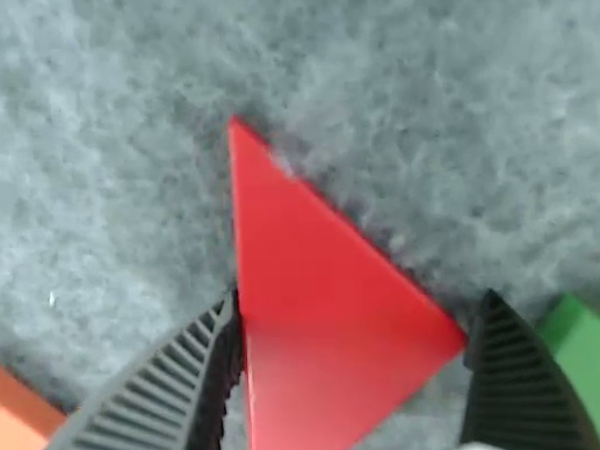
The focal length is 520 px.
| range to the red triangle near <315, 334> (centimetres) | 11 |
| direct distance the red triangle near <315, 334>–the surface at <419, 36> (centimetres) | 6 |
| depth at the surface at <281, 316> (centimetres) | 11 |
